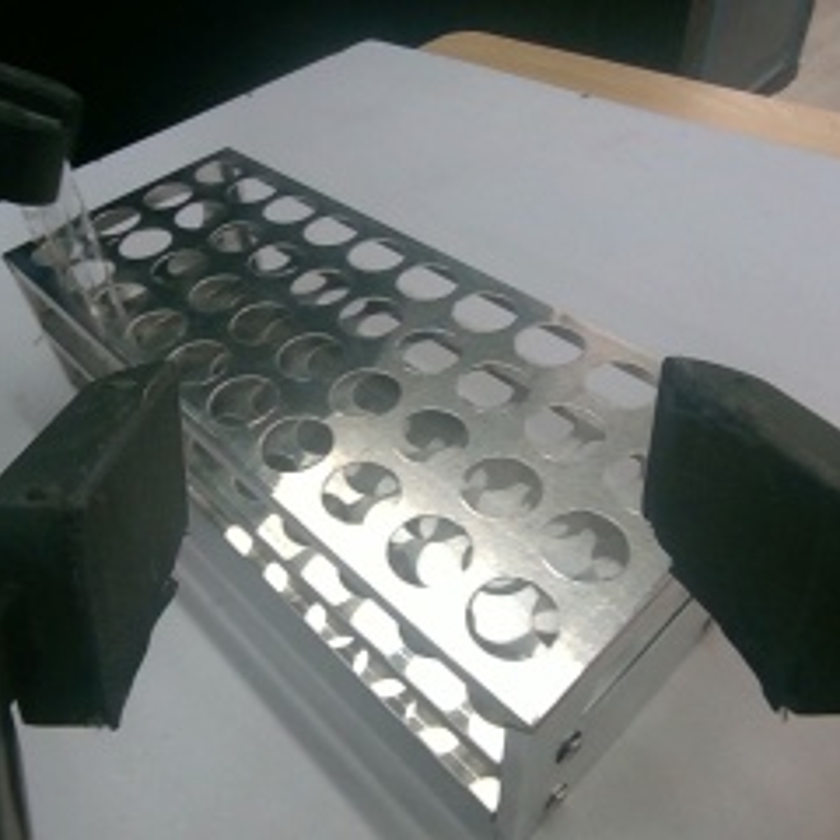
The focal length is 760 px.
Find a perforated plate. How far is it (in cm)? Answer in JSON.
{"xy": [418, 411], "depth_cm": 19.4}
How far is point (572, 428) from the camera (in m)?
0.185
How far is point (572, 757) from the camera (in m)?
0.168
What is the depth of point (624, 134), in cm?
44.7
